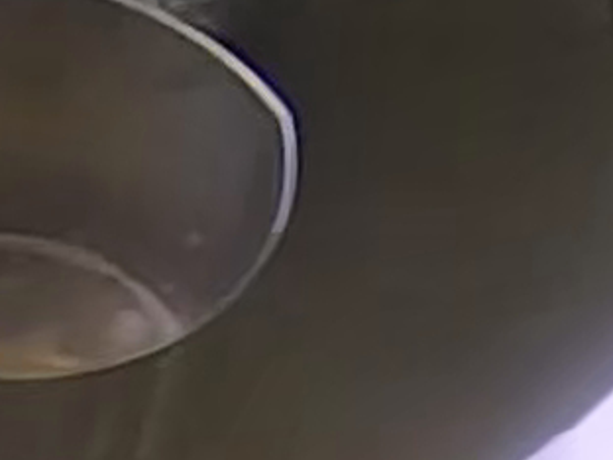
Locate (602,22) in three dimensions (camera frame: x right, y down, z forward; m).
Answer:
(0.376, -0.264, 2.044)

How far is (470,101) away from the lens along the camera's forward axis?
6.447 feet

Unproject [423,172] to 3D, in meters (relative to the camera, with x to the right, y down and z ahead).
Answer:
(0.146, -0.072, 1.982)

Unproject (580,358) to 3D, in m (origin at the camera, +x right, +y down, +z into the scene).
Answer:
(0.387, 0.183, 2.228)

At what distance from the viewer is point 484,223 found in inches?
82.68

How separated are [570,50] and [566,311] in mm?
424

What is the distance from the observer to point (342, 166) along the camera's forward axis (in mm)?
1908

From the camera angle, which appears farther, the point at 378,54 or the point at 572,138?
the point at 572,138

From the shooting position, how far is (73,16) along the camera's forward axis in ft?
2.178

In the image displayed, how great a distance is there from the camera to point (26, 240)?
740 millimetres

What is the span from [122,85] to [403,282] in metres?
1.397

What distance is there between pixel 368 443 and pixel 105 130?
1522mm

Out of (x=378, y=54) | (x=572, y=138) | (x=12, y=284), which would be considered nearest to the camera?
(x=12, y=284)

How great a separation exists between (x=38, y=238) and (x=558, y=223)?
1.521 m

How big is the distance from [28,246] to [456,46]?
1.226 metres

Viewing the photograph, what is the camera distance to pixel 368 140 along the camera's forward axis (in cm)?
189.2

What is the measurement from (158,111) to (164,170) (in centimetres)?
3.6

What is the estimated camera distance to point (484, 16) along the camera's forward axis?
75.08 inches

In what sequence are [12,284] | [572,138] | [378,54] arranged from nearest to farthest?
[12,284] < [378,54] < [572,138]

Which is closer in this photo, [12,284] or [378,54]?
[12,284]

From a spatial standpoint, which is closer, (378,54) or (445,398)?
(378,54)

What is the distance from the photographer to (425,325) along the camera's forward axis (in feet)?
6.977

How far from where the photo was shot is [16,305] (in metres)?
0.721
